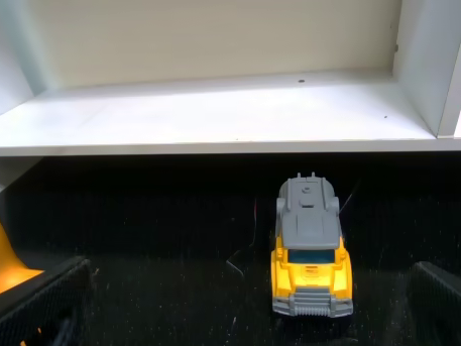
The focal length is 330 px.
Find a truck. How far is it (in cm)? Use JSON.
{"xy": [312, 278], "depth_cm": 22.5}
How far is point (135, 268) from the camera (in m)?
0.309
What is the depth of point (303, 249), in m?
0.227
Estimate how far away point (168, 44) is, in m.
0.456
